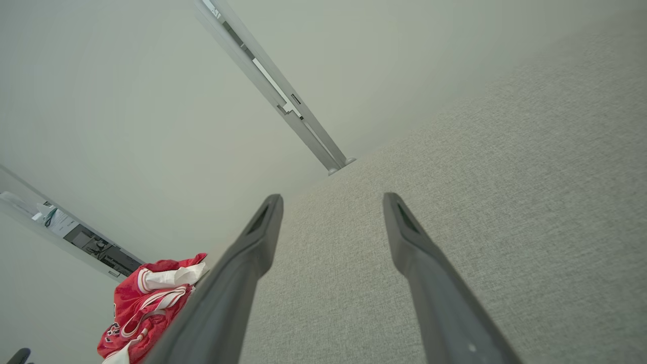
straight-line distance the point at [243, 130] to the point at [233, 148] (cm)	7.9
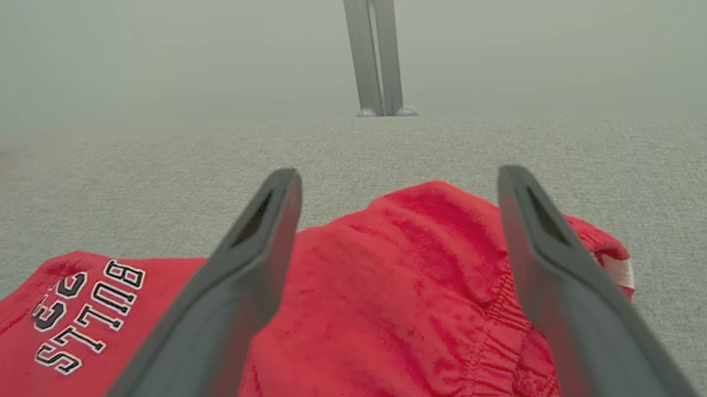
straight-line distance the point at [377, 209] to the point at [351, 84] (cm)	62.0
